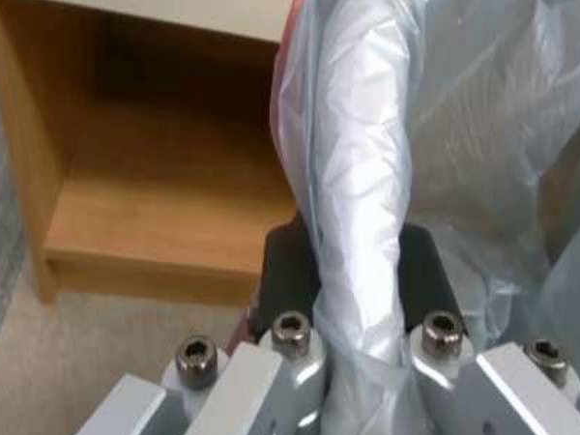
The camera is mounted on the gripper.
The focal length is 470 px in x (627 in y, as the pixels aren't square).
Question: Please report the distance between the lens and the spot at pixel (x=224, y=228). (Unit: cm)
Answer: Somewhere near 52.3cm.

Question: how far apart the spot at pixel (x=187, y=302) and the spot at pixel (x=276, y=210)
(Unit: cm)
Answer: Around 12.9cm.

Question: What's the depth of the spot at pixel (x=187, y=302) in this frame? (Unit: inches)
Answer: I'd say 21.0in.

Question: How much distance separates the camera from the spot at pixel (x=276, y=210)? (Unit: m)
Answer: Close to 0.553m.

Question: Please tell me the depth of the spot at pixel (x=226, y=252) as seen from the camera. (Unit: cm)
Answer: I'd estimate 50.6cm.

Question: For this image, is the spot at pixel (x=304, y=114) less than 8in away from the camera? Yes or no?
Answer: Yes

